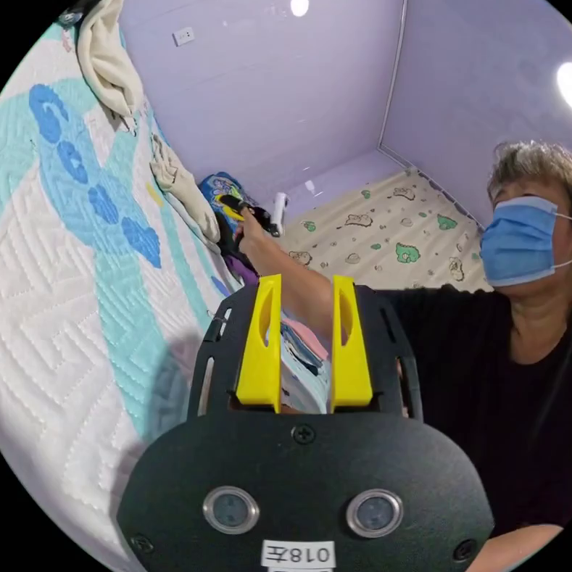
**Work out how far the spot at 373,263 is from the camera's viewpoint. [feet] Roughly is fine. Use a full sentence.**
The spot at 373,263 sits 6 ft from the camera.

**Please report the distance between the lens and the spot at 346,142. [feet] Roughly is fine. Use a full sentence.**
The range from the camera to the spot at 346,142 is 7 ft.

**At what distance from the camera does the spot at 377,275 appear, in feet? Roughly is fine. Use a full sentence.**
The scene depth at the spot at 377,275 is 6 ft.

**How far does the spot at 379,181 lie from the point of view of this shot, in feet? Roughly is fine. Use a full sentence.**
From the viewpoint of this photo, the spot at 379,181 is 7 ft away.

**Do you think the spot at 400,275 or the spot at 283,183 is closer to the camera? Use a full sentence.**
Of the spot at 400,275 and the spot at 283,183, the lower depth value goes to the spot at 400,275.

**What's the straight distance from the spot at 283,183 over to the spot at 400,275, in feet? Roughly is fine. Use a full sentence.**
The segment joining the spot at 283,183 and the spot at 400,275 has a length of 6 ft.

